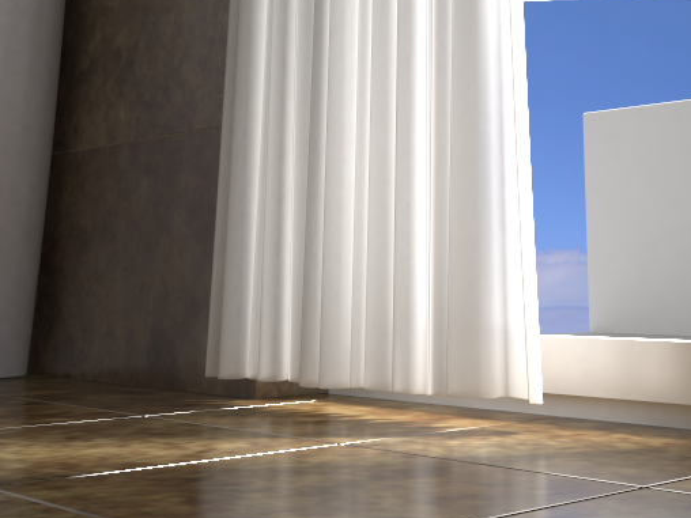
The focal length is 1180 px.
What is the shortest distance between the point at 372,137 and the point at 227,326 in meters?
0.32

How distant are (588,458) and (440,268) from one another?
297mm

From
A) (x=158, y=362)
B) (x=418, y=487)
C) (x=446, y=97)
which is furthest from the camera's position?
(x=158, y=362)

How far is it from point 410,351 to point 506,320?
117mm

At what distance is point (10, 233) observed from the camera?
1869 mm

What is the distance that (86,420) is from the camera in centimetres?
134

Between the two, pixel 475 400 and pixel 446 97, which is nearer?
pixel 446 97

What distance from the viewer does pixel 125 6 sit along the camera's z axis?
1858 mm

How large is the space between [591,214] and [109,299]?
9.19ft

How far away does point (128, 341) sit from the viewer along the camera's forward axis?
1801 millimetres

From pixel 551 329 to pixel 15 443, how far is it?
1468 cm

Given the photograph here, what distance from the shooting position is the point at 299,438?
3.87ft

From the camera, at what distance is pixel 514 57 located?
1198 mm

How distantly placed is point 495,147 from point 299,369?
36 cm

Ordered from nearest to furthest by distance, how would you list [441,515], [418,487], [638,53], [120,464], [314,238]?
[441,515] < [418,487] < [120,464] < [314,238] < [638,53]

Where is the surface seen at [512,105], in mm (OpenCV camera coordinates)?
(176, -161, 1235)

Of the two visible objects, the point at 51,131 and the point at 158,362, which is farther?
the point at 51,131

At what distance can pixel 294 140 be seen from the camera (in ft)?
4.73

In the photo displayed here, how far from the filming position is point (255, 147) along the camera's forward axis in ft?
4.95

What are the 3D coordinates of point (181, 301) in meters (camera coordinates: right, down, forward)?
(-0.23, 0.05, 1.70)

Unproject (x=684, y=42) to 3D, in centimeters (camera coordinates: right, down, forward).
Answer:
(448, -280, 1508)

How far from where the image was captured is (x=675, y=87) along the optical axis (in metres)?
15.1

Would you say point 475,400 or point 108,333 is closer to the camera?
point 475,400
